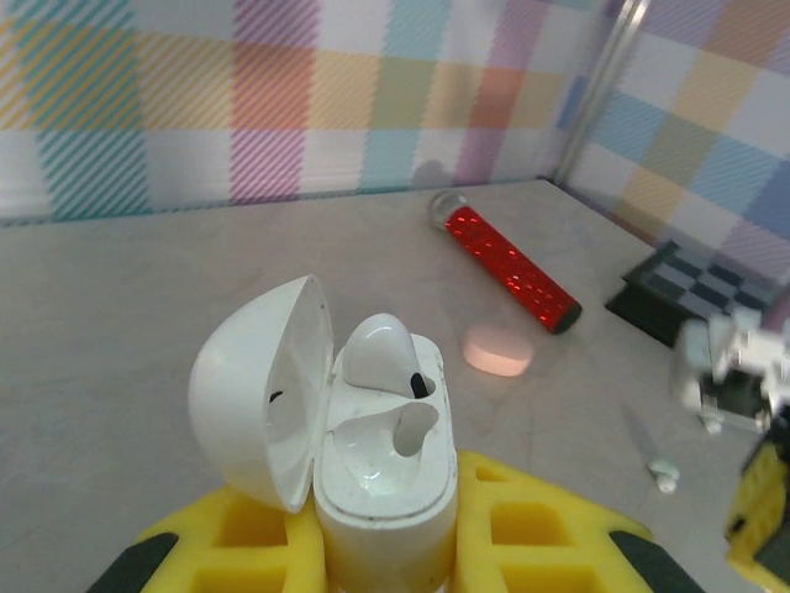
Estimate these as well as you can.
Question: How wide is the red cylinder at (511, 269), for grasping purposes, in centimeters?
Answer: 4.0 centimeters

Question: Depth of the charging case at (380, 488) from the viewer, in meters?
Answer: 0.064 meters

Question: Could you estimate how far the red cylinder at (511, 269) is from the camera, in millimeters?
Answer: 511 millimeters

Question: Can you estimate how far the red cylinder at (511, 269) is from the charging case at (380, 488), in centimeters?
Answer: 47.0 centimeters

